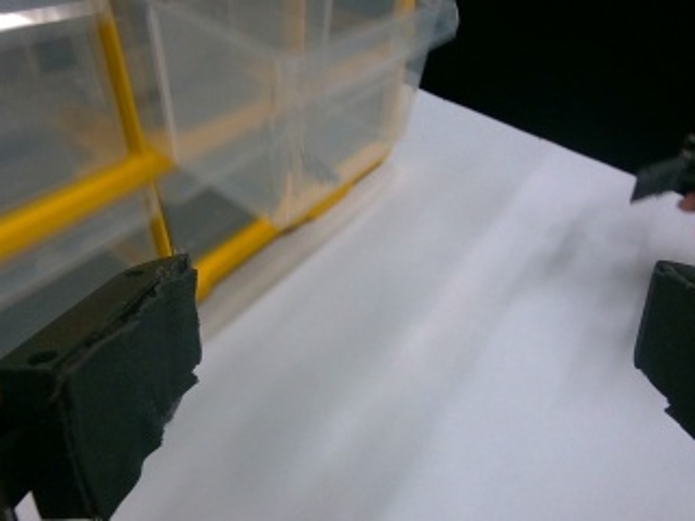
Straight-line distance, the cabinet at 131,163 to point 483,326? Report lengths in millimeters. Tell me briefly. approx 249 mm
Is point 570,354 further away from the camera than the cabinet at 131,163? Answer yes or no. yes
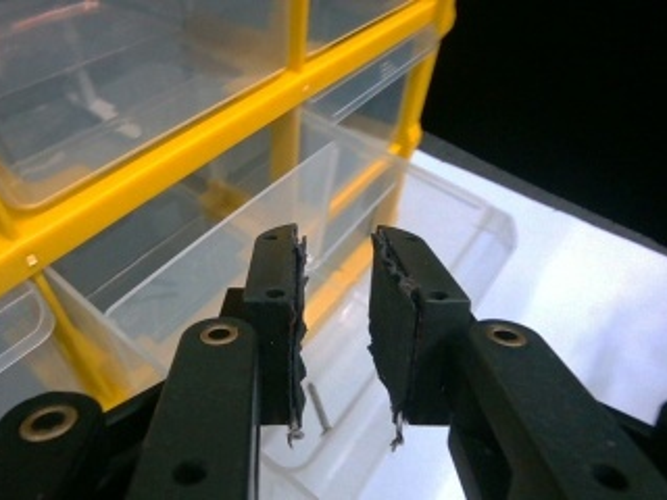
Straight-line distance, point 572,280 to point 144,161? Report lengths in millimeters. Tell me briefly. approx 394 mm
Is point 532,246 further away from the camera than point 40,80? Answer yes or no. yes
